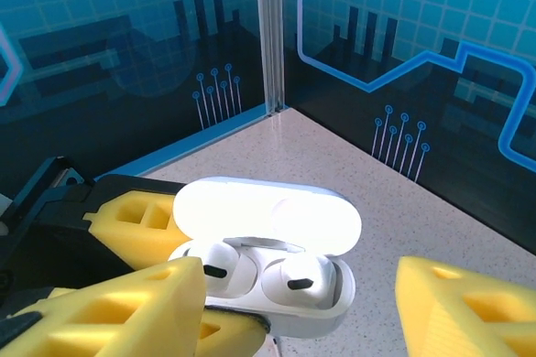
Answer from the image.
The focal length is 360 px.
Along the gripper's pointing direction, the open white charging case at [266, 212] lies ahead of the fingertips by 2.3 centimeters.
Measured in the wrist cam image, the open white charging case at [266, 212]'s vertical distance from the end effector's aim line is 0.2 centimeters up.
To be in line with the open white charging case at [266, 212], the fingertips should slide 1.0 centimeters to the left.
